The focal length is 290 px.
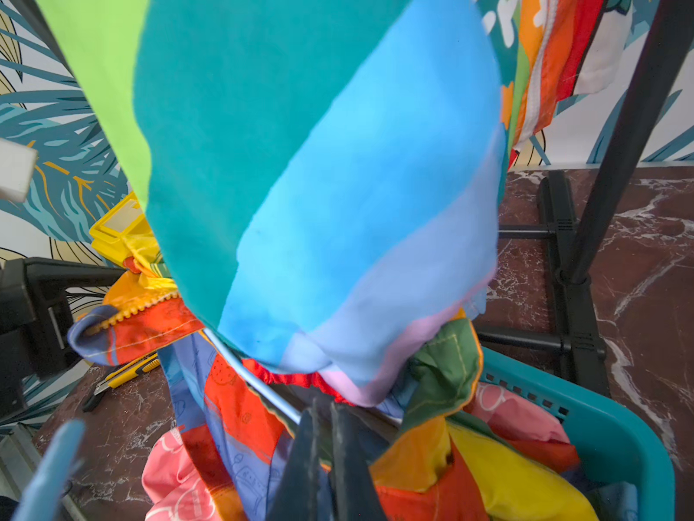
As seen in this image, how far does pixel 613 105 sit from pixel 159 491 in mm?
723

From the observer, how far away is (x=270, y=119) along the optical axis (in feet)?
0.173

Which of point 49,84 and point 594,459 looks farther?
point 49,84

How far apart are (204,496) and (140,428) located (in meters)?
0.330

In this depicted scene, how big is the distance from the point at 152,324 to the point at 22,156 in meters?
0.115

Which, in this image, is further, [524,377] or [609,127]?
[609,127]

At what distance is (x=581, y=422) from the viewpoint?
0.242m

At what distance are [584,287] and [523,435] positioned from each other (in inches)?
7.65

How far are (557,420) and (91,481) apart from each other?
604 mm

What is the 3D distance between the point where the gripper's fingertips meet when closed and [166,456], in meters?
0.232

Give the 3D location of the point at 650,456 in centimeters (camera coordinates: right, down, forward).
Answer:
(19.5, 11.9, 20.9)

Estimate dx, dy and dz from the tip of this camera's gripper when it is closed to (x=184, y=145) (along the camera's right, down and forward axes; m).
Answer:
(-0.027, -0.072, -0.037)

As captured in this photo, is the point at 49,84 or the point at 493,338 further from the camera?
the point at 49,84

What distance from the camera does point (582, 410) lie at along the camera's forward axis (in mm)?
239

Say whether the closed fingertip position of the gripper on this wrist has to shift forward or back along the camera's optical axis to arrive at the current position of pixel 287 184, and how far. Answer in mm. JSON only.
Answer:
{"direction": "back", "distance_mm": 36}

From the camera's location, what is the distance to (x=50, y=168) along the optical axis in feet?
1.680

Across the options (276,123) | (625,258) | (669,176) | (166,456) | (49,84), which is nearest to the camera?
(276,123)

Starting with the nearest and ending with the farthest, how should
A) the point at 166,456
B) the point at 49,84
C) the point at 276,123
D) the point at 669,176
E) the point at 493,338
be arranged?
the point at 276,123 → the point at 166,456 → the point at 493,338 → the point at 669,176 → the point at 49,84

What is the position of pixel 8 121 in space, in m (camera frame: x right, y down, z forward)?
(-0.588, -0.224, 0.455)

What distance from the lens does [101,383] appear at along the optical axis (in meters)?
0.496

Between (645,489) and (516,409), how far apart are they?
0.246ft

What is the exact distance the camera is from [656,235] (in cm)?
41.2

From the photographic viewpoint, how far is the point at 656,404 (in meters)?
0.309

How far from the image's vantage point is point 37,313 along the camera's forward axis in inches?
6.32

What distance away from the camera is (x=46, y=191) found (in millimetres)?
511

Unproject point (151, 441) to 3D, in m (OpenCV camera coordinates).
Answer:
(-0.298, 0.256, 0.423)

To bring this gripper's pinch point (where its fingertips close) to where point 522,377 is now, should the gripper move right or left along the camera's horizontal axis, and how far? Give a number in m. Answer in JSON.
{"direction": "right", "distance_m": 0.152}
